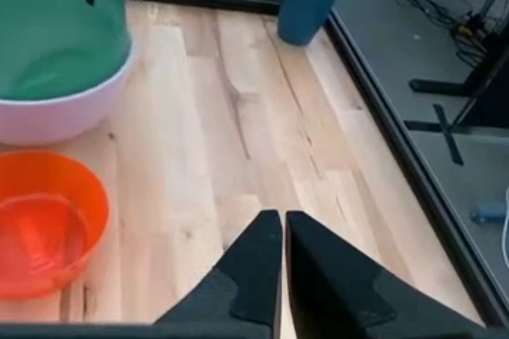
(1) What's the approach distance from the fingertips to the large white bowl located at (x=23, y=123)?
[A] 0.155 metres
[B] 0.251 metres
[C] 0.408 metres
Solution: [B] 0.251 metres
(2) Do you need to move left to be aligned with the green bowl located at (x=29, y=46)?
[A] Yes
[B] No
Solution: [A] Yes
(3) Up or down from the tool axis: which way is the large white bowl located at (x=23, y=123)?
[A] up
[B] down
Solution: [B] down
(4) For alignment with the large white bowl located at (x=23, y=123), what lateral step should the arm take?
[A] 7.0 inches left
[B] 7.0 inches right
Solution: [A] 7.0 inches left
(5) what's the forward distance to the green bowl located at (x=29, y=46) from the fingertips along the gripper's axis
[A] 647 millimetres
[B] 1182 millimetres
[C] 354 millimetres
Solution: [C] 354 millimetres
